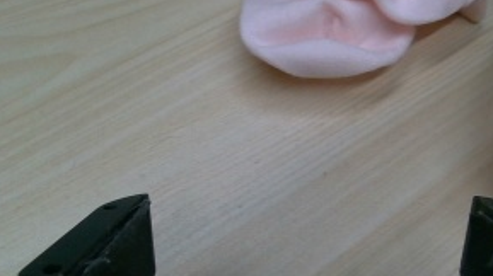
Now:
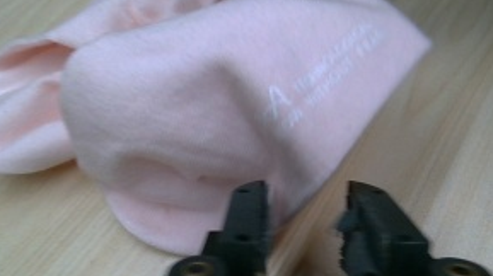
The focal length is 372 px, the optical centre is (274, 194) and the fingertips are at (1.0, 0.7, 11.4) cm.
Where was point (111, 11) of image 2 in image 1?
out of view
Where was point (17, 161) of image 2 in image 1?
[294, 61]
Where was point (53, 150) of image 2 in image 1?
[325, 64]
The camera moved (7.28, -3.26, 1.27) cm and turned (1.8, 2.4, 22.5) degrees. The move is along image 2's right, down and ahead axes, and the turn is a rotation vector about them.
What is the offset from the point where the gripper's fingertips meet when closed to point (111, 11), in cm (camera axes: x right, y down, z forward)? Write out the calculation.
Same point in image 1: out of view, so can't triangulate
Estimated depth ~ 15.0 cm
Right of the camera ~ -6.7 cm
Down from the camera ~ -7.5 cm
From the fingertips = (right, down, depth) - fingertips = (-6.7, -7.5, 15.0) - (1.0, 0.7, 11.4) = (-7.7, -8.2, 3.6) cm
Between the fingers? no
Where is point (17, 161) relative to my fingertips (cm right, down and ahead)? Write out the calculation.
Same point in image 1: (294, 61)
Lens distortion: small
Without the rotation = (294, 61) rotated by (-1.8, -2.4, -22.5) degrees = (229, 79)
Shift in x = 229 - 17 = 212 px
Pixels from centre = 229 - 274 = -45 px
Depth = (focal length * move right - pixels from centre * move ahead) / shift = (372 * 7.28 - (-45) * 1.27) / 212 = (2708.16 - (-57.15)) / 212 = 2765.31 / 212 = 13.0 cm
Right of the camera ~ -9.1 cm
Down from the camera ~ -1.2 cm
From the fingertips = (right, down, depth) - fingertips = (-9.1, -1.2, 13.0) - (1.0, 0.7, 11.4) = (-10.1, -1.9, 1.6) cm
Between the fingers? no
